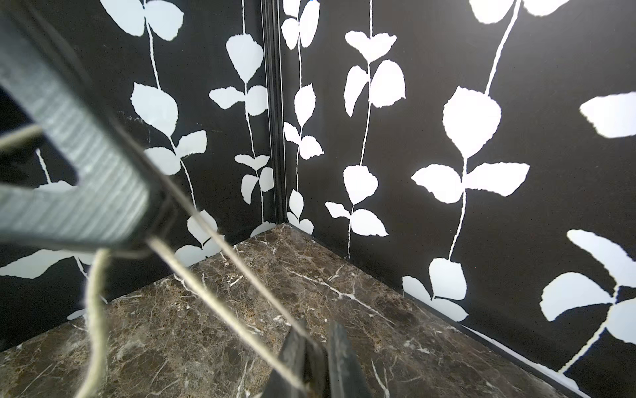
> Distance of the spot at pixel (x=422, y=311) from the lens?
0.472 meters
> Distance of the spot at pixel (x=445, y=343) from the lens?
0.412 meters
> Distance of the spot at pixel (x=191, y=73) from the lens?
0.506 meters
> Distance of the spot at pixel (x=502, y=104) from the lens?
0.331 meters
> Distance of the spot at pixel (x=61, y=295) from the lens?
0.441 meters
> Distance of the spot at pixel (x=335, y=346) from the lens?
0.077 meters
